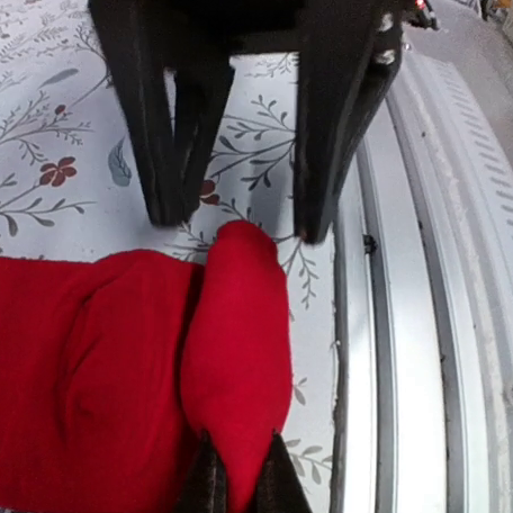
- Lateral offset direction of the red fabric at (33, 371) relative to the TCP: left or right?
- Left.
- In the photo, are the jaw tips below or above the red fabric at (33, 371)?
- Below.
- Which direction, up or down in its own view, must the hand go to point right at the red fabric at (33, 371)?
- Up.
